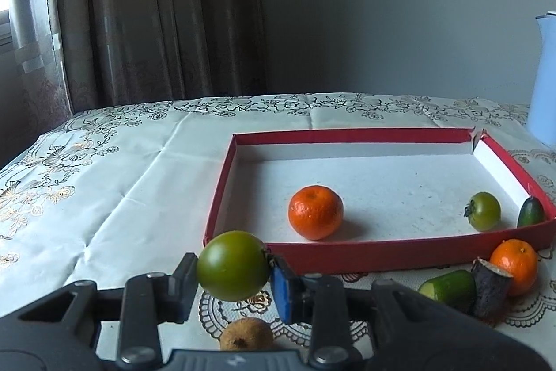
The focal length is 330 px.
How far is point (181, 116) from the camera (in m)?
0.532
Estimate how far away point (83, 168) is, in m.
0.418
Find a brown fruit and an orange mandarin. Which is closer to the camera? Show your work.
Brown fruit: pixel (246, 335), depth ≈ 16.5 cm
Orange mandarin: pixel (316, 212), depth ≈ 24.1 cm
Depths: 16.5 < 24.1
Closer: brown fruit
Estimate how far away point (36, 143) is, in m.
0.534
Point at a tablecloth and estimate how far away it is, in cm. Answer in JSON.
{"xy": [91, 202], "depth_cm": 33.6}
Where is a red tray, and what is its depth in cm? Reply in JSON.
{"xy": [378, 255], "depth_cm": 20.5}
